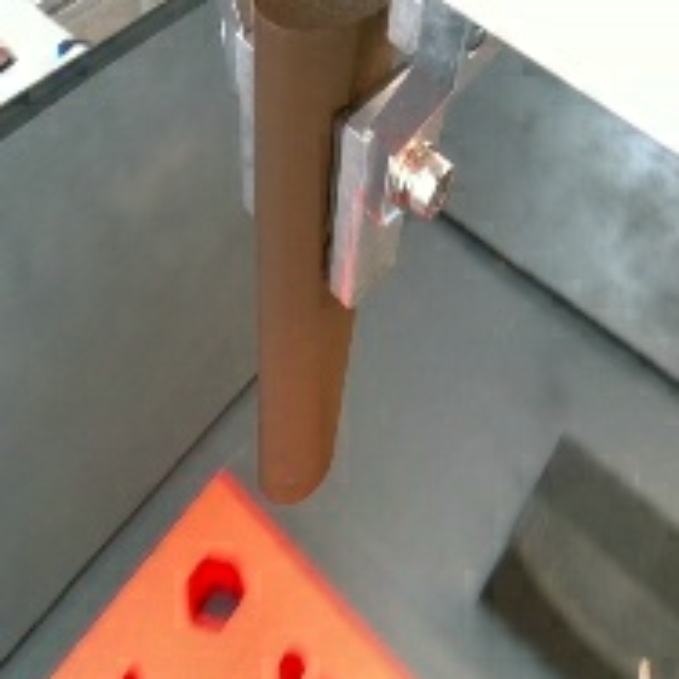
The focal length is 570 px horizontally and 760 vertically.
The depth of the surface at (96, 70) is 0.384 meters.
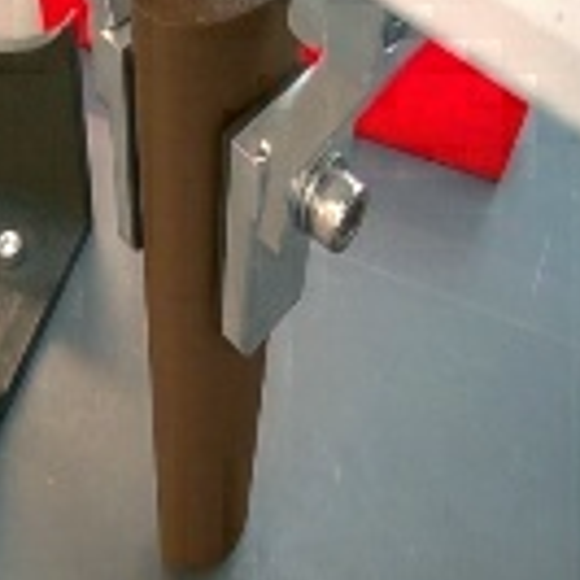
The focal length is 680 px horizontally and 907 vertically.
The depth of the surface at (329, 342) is 0.272 meters.
